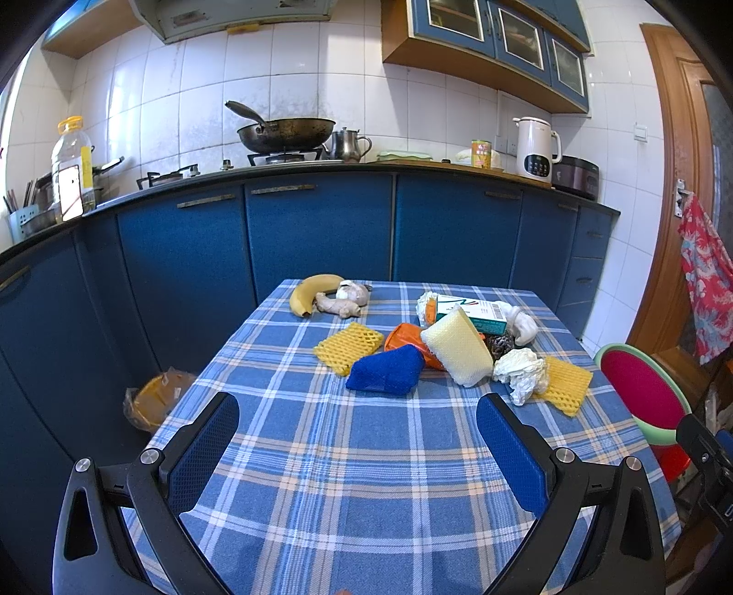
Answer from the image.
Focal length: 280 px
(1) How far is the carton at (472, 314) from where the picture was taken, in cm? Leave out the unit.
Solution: 32.3
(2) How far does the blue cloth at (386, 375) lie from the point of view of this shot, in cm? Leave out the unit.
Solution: 28.1
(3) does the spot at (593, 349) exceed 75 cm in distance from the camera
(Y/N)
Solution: Y.
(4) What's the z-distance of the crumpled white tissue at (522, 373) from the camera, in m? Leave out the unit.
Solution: 0.258
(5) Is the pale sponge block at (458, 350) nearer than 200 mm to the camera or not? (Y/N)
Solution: N.
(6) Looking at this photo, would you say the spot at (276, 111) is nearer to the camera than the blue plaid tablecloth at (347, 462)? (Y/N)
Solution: N.
